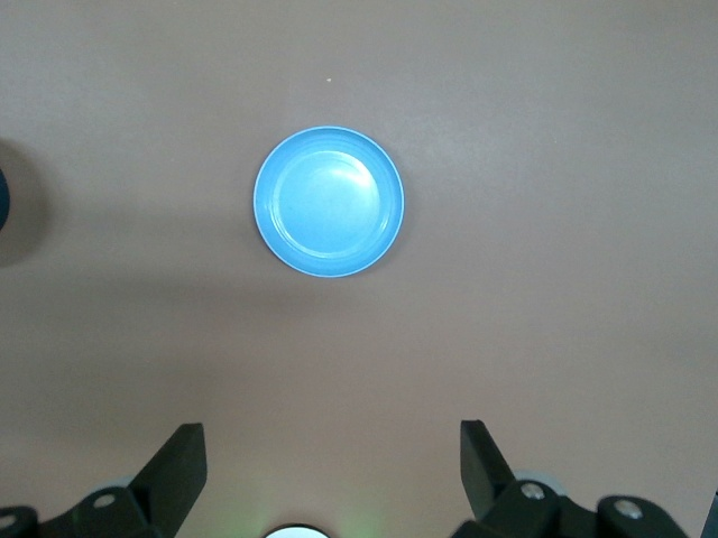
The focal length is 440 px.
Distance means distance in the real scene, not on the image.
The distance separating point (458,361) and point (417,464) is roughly 7.2 inches.
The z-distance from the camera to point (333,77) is 21.9 inches.
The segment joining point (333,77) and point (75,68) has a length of 12.9 inches.
